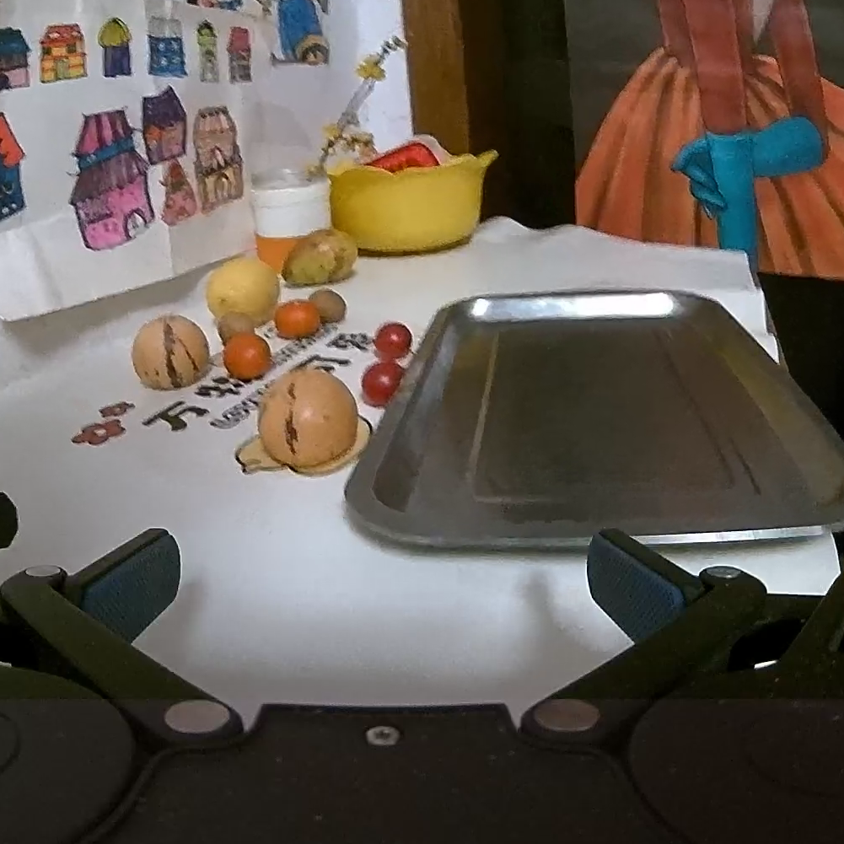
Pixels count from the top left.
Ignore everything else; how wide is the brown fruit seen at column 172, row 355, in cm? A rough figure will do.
About 5 cm, judging by the image.
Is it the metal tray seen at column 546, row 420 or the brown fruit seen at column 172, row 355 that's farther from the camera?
The brown fruit is more distant.
